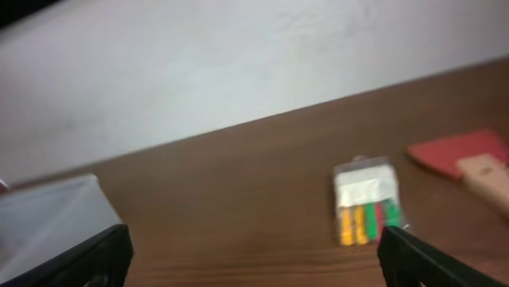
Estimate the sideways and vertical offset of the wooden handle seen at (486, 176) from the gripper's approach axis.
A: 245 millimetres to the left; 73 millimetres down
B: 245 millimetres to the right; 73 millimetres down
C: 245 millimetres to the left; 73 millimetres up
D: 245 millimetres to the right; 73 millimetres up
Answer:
B
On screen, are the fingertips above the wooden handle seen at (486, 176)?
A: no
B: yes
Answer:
A
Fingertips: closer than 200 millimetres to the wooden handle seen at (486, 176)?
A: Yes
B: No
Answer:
B
